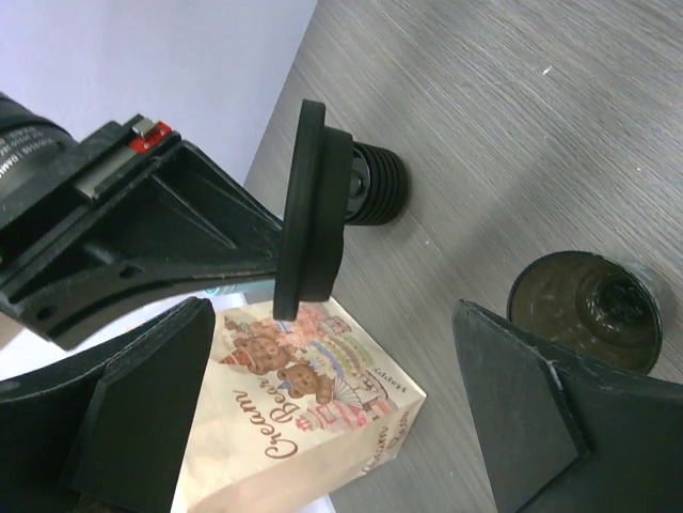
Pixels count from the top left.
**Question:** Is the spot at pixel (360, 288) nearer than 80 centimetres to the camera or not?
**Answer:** Yes

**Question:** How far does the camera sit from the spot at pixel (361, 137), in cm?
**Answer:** 52.8 centimetres

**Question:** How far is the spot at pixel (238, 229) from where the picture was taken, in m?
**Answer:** 0.196 metres

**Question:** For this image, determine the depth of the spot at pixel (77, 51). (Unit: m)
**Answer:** 0.543 metres

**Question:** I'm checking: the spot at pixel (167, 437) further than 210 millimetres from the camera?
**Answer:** No

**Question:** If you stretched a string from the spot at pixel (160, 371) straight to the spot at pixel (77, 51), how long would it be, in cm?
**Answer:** 61.0 centimetres

